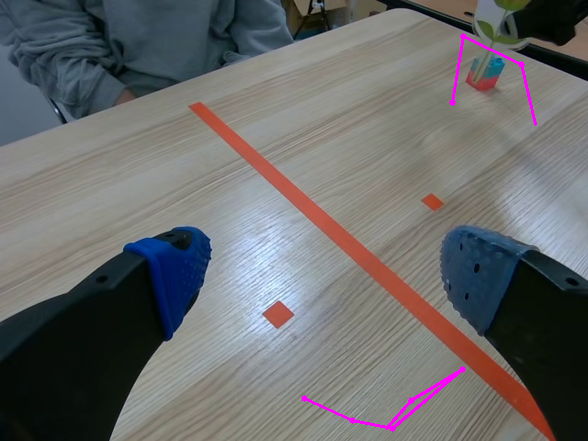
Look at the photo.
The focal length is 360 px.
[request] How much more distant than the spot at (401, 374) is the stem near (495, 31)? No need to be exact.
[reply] about 9 in
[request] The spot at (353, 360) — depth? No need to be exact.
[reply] about 11 in
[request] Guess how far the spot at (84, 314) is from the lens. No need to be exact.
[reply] about 3 in
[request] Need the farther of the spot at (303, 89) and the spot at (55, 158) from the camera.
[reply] the spot at (303, 89)
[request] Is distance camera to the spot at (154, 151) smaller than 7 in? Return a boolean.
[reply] false
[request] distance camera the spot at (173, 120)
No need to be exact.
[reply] about 19 in
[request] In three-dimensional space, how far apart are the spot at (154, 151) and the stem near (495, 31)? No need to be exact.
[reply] about 19 in
